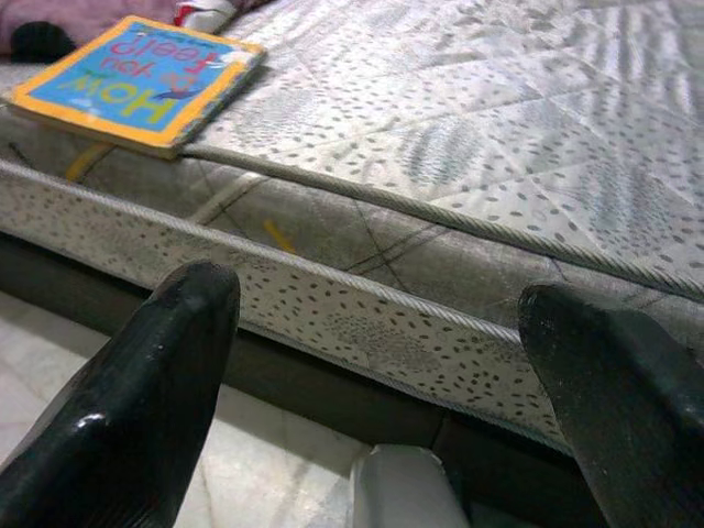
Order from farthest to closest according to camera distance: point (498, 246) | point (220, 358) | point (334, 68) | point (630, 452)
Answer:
point (334, 68) > point (498, 246) > point (220, 358) > point (630, 452)

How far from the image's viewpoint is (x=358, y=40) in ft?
1.735

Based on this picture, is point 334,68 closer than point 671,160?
No

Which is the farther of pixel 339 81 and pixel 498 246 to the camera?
pixel 339 81

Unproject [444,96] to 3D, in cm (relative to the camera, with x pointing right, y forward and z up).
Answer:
(8.9, 43.6, 16.4)

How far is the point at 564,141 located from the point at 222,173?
0.961 feet

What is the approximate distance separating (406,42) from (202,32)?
23.6cm

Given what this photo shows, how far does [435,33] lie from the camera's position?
1.776 feet

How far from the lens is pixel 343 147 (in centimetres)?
38.0

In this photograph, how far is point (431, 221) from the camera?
0.328 m

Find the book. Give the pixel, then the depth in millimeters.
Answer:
[143,78], 420 millimeters

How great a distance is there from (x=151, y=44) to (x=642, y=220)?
1.575 ft

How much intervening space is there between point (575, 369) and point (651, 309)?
25.5 cm

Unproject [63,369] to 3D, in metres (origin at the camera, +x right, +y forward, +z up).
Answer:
(-0.439, 0.673, -0.160)

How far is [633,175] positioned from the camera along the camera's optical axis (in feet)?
1.160

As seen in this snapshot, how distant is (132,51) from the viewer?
0.448m

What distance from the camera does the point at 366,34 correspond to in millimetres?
539

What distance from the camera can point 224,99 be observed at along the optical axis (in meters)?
0.420
